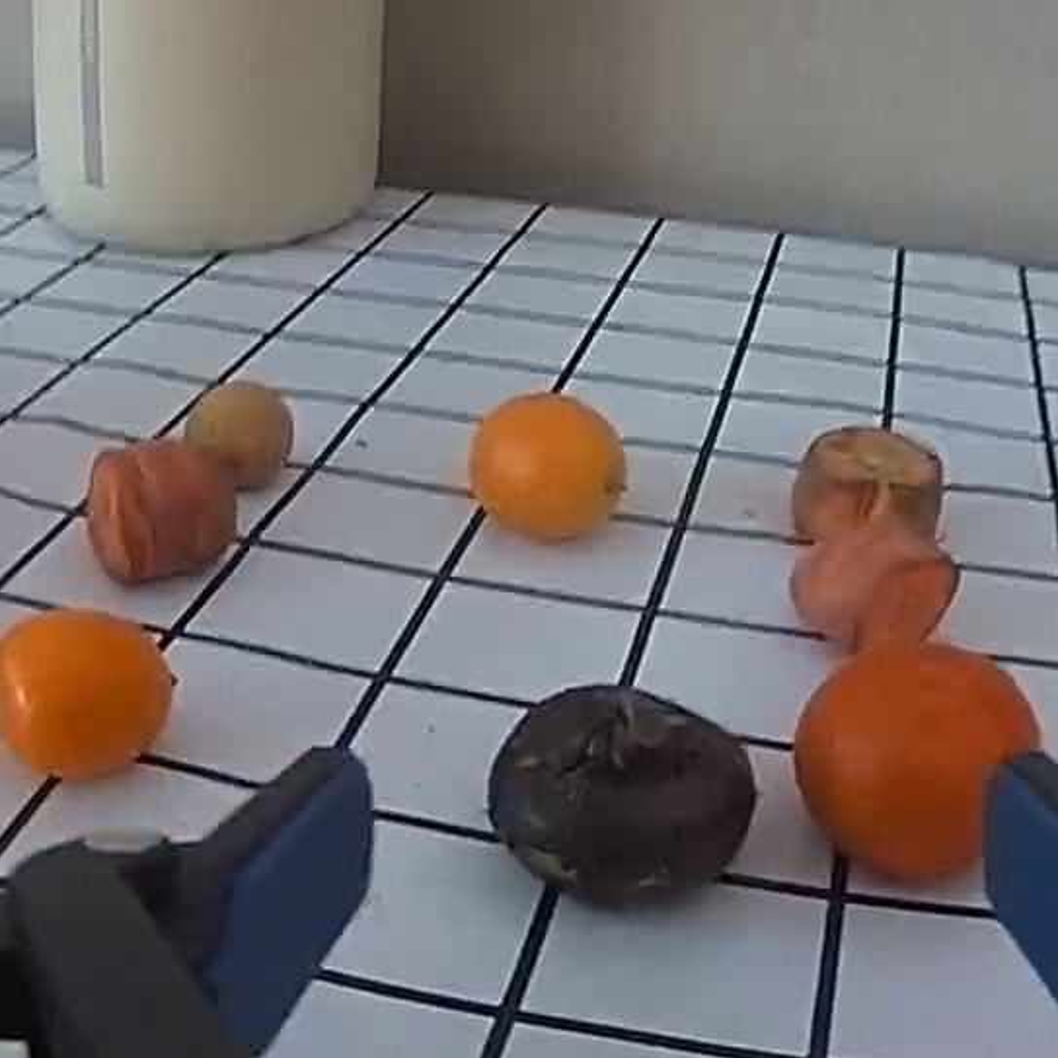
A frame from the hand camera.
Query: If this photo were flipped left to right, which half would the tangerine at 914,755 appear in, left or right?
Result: left
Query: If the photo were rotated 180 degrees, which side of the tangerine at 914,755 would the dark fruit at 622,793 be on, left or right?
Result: right
